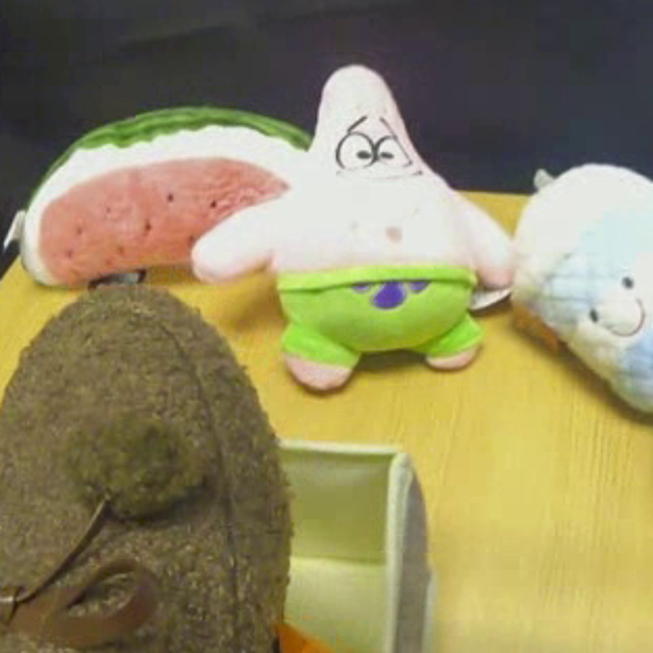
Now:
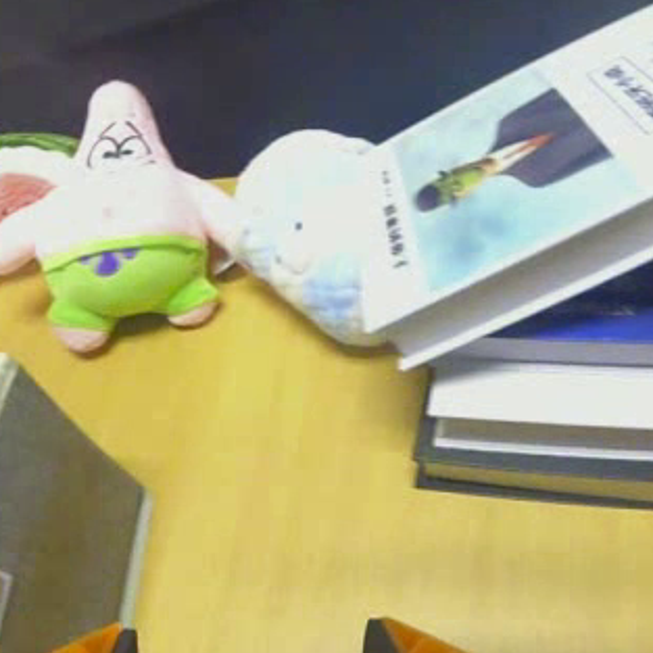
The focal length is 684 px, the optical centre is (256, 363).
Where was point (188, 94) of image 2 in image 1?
[415, 87]
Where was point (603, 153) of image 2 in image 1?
out of view
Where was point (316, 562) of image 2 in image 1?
[619, 633]
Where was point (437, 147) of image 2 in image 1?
out of view
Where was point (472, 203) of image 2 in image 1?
out of view
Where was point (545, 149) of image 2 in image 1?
out of view
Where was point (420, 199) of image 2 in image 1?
out of view
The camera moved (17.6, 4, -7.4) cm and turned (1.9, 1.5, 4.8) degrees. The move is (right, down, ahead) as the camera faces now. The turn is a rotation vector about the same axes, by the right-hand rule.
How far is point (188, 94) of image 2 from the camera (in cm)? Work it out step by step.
Match in image 1: (415, 87)
Lens distortion: too large to triangulate
Depth ≈ 67.9 cm
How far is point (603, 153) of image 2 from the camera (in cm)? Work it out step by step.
Match in image 1: out of view, so can't triangulate
Depth ≈ 27.3 cm
